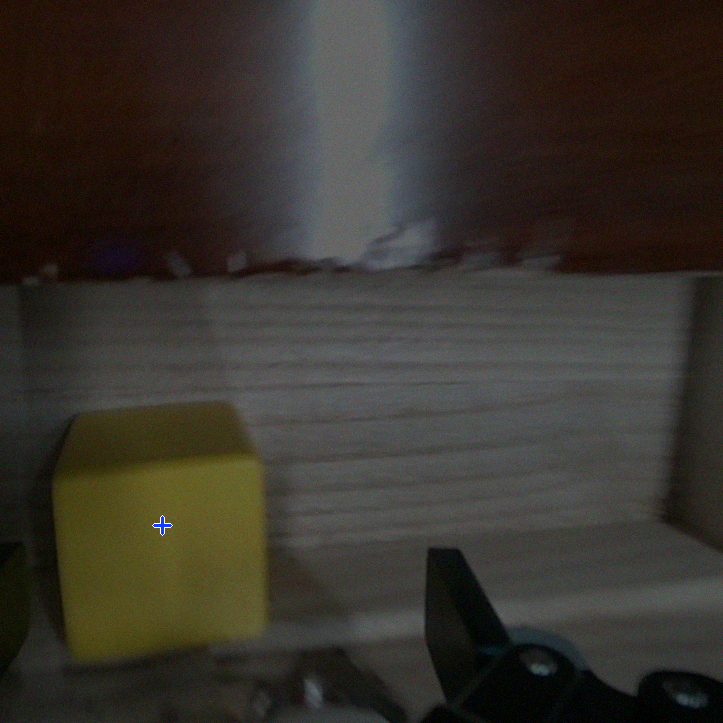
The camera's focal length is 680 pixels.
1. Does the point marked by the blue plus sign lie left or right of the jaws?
left
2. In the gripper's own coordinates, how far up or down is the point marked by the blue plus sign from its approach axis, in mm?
up 9
